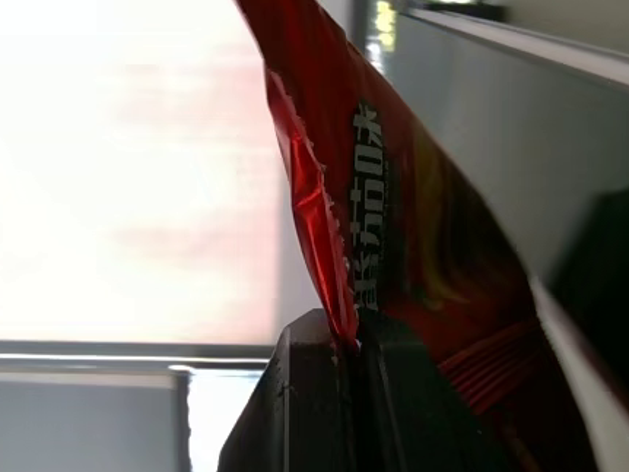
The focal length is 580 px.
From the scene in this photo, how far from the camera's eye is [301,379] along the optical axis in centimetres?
7.3

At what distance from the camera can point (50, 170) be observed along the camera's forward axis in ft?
2.85

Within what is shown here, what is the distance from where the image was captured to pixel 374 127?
0.11m

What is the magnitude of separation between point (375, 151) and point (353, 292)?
30mm

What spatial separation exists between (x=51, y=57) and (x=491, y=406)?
0.85 m

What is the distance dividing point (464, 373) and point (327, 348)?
0.06 meters

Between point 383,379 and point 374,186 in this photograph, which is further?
point 374,186

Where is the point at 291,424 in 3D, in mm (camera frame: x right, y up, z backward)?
(-3, -22, -66)

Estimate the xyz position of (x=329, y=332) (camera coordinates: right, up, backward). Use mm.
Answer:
(2, -15, -87)

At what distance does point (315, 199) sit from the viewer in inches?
3.39

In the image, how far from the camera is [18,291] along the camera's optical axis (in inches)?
37.15

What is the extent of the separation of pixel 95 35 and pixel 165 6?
10.8 centimetres

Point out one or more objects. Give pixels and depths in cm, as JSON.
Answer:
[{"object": "red crisp bag", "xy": [400, 230], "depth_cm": 11.7}]

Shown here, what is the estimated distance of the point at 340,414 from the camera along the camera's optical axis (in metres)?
0.07

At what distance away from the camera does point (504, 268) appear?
0.15 metres

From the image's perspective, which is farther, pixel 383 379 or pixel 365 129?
pixel 365 129

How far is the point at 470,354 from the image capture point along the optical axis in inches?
5.14

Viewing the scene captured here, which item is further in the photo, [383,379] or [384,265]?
[384,265]
